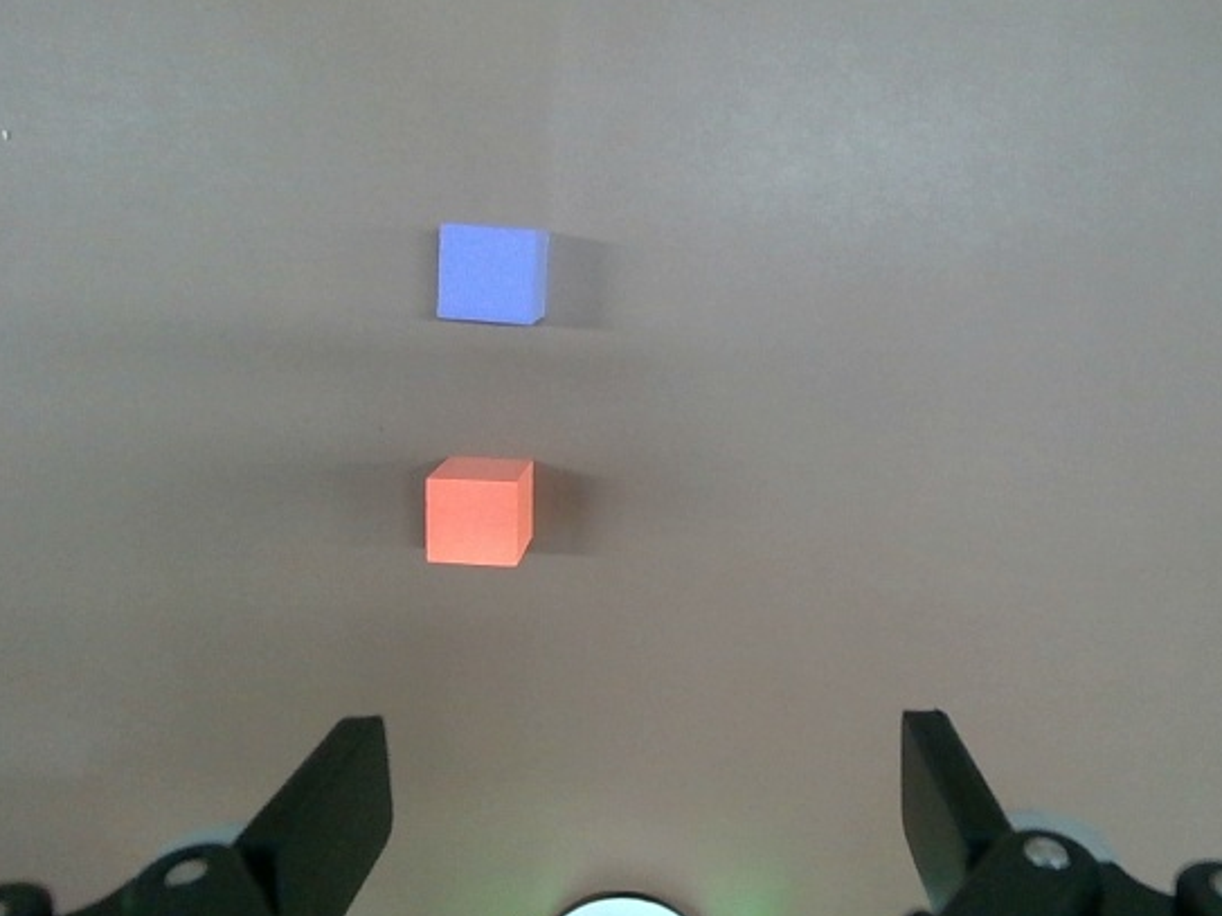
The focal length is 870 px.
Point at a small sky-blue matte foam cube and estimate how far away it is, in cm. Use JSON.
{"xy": [489, 266], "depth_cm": 54.8}
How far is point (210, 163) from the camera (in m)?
0.591
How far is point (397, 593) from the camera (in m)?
0.658
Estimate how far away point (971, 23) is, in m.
0.574
